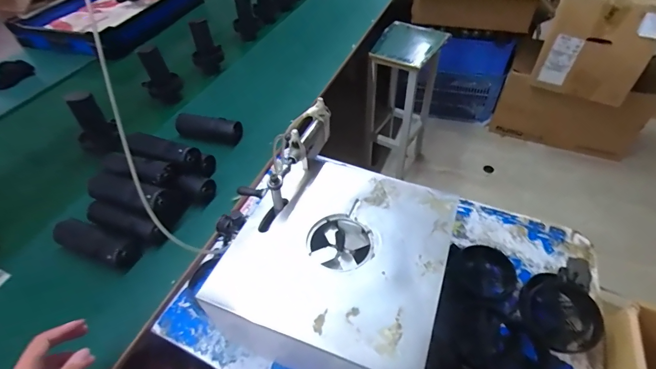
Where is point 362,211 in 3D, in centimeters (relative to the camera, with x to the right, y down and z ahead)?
(5.5, 4.2, 57.1)

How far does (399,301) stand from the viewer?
46.0cm

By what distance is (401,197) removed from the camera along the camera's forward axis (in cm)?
58.0

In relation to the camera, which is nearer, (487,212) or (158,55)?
(487,212)

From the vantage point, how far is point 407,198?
577 mm

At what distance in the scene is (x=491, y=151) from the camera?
193.0cm

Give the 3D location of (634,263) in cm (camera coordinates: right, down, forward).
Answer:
(135.7, 34.8, 158.2)

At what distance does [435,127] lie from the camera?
6.861ft

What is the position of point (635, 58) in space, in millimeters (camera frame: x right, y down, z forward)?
(1205, -493, 1398)

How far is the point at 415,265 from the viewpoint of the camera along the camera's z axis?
0.493 meters

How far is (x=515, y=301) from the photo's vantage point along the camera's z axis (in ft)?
1.975

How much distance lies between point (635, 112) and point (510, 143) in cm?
53.0

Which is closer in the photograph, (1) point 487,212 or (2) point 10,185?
(1) point 487,212

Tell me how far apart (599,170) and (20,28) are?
8.531 feet

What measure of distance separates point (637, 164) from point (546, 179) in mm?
465

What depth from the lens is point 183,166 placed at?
758mm

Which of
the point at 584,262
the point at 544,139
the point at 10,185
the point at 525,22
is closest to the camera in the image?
the point at 584,262

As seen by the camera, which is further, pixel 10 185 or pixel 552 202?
pixel 552 202

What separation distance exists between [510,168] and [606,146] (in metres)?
0.471

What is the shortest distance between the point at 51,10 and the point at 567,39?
7.429 feet

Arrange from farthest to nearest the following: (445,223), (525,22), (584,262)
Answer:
(525,22)
(584,262)
(445,223)

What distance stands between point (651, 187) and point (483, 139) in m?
0.768

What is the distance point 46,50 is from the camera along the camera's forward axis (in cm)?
138.5
